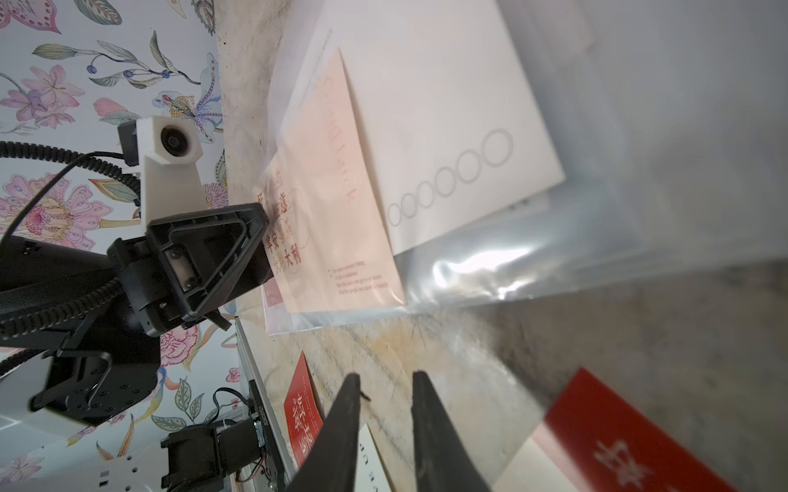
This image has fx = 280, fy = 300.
Seen from the camera, which direction should I sweep my arm to get from the white card at (458, 146) over to the red card at (611, 452): right or left?
=> right
If the photo were rotated 180 degrees, which side of the red card at (611, 452) would the white card at (458, 146) be on, left or right?
=> right
